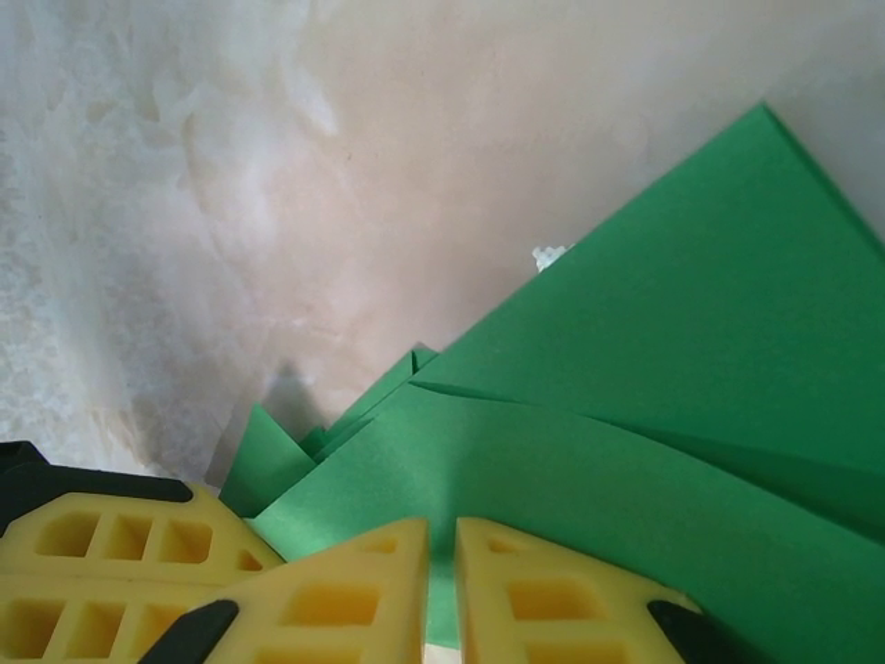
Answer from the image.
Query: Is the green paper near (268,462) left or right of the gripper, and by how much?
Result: left by 4.1 centimetres
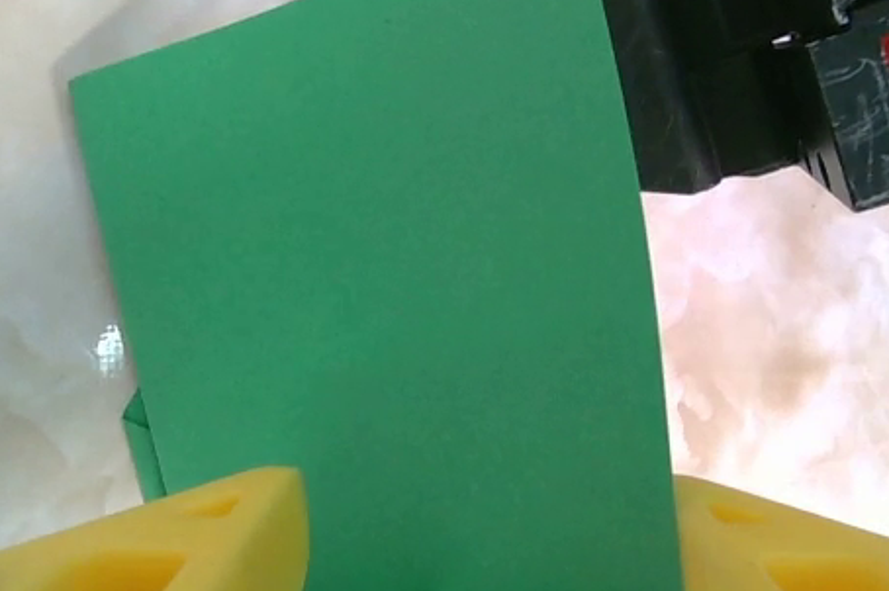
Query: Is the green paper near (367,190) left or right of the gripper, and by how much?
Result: left by 1.4 centimetres
